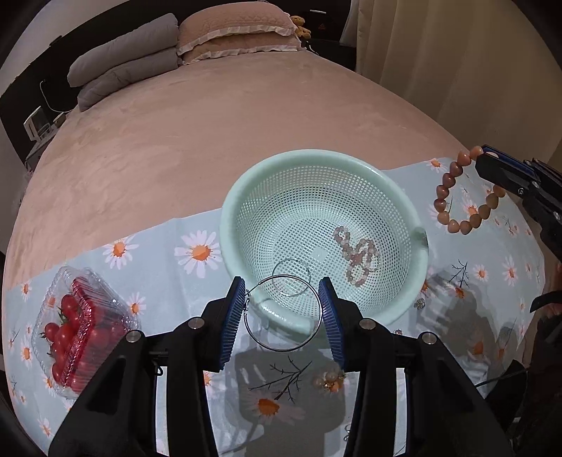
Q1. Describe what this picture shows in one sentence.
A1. Black robot grippers hold a thin ring and a loop of brown beads near a pale green round bowl on a daisy-patterned cloth, with a clear box of red tomatoes to the left and pillows on a beige bed behind.

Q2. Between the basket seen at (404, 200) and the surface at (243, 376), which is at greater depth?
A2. That would be the basket seen at (404, 200).

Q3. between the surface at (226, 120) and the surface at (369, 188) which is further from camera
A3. the surface at (226, 120)

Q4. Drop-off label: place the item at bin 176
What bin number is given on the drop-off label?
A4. Bin 176

